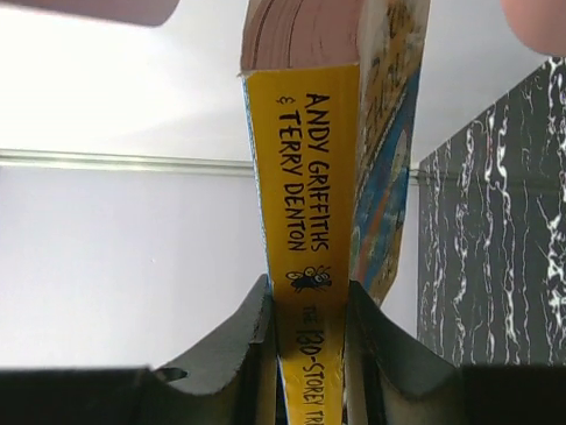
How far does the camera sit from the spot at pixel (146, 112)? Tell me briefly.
It's about 751 mm away.
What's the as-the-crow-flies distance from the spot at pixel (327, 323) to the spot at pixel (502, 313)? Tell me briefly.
Around 537 mm, point to point.
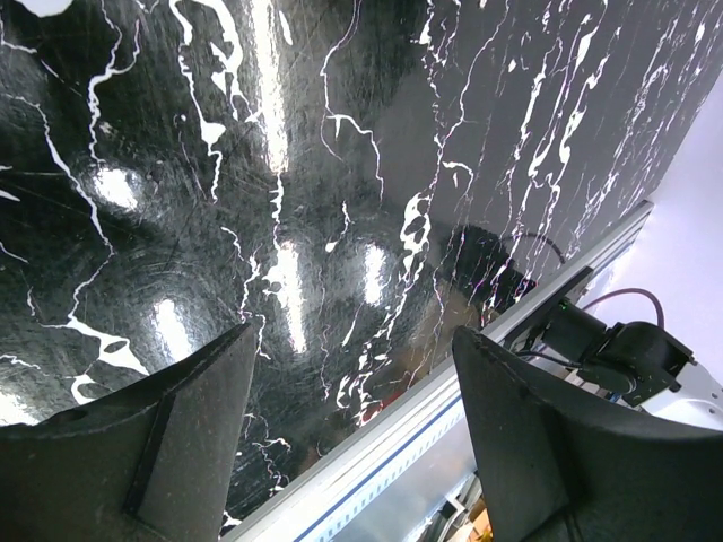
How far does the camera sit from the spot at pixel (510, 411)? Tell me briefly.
It's about 96 mm away.
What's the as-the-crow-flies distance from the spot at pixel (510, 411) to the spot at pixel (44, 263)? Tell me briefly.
Around 130 mm, point to point.
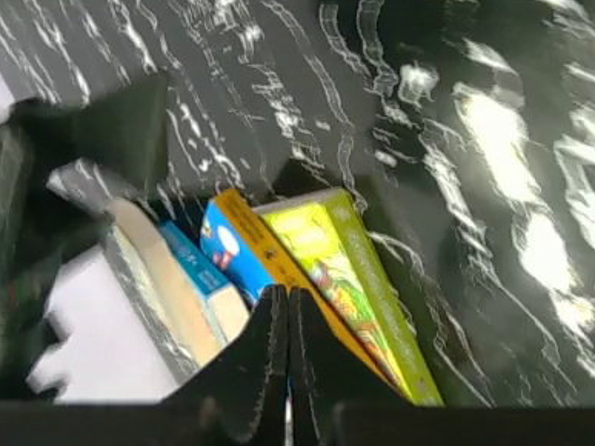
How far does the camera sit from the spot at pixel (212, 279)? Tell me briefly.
It's about 443 mm away.
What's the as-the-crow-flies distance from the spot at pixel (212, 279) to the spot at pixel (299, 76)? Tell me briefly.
Around 166 mm, point to point.
